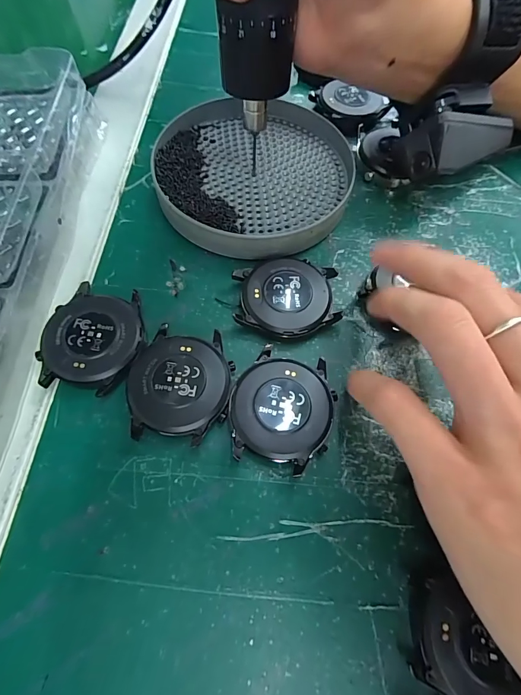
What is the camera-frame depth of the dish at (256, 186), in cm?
21.5
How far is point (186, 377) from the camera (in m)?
0.157
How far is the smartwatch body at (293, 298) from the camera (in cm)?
18.2
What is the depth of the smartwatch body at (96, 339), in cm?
16.8
